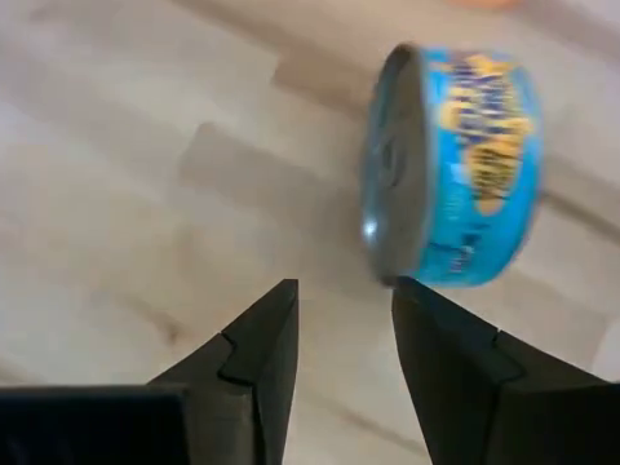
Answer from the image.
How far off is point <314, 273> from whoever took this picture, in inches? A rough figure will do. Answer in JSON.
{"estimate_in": 8}

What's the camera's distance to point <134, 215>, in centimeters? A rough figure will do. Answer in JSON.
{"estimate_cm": 19}

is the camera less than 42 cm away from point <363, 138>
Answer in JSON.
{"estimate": true}

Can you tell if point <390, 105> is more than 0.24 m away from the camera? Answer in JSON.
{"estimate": false}

